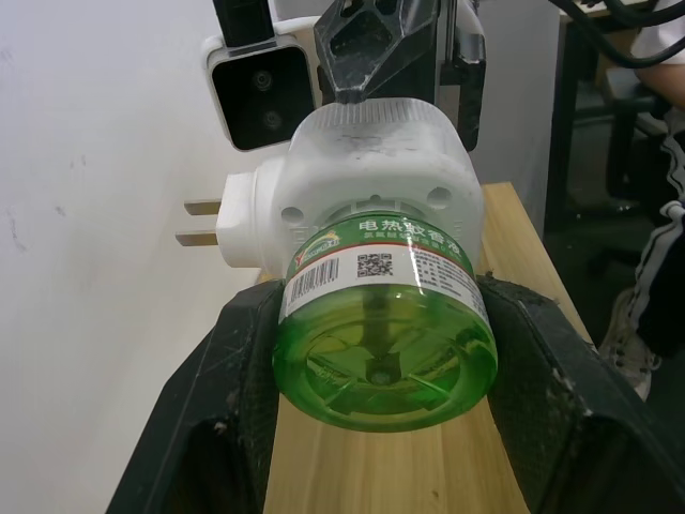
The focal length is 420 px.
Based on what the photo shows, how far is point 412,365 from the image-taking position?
0.083m

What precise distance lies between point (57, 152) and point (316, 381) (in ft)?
0.686

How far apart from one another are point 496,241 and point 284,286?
368 mm

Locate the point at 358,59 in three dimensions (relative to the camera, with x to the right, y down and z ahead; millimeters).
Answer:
(4, -40, 85)

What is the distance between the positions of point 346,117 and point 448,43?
0.049m

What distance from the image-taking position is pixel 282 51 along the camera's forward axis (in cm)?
16.2

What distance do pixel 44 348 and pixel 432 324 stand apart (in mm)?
200

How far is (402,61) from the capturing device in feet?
0.293

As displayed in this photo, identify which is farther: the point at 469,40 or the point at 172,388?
the point at 469,40

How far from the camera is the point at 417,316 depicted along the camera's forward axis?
7.5 cm

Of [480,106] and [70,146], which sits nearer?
[480,106]

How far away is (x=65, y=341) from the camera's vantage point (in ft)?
0.679

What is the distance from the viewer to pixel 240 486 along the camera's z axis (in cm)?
6.4

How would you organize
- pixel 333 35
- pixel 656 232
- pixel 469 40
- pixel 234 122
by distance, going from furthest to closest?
pixel 656 232 → pixel 234 122 → pixel 469 40 → pixel 333 35

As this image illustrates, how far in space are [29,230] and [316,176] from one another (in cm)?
17.1

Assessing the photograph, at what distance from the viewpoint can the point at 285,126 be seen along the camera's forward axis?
0.184 metres

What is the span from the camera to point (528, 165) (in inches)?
33.95

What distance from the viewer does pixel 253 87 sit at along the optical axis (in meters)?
0.168

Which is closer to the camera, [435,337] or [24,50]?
[435,337]

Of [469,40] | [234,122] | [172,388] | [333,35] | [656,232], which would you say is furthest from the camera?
[656,232]

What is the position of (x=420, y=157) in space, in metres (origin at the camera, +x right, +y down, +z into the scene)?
(0.018, -0.023, 0.097)

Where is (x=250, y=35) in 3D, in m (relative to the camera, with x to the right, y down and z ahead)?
(-0.034, -0.085, 0.160)

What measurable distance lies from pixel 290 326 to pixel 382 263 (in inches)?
0.82
